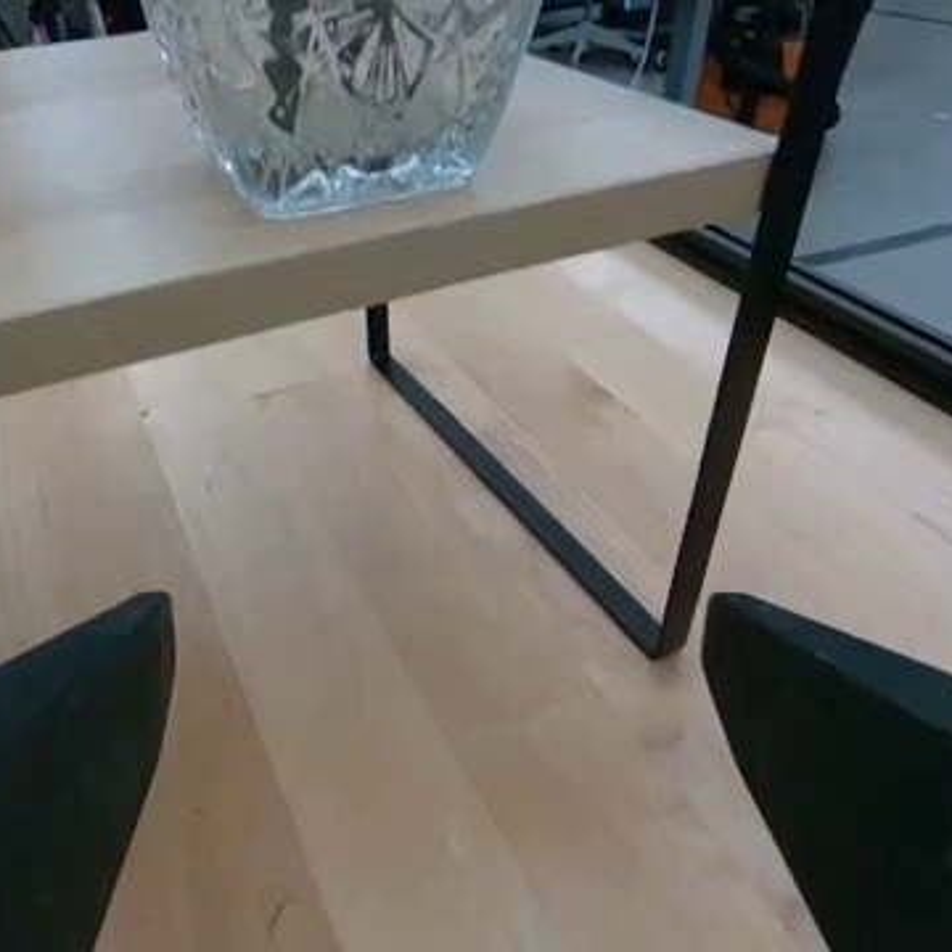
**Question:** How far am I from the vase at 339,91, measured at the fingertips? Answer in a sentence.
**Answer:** Measured at the fingertips, my distance to the vase at 339,91 is 8.2 cm.

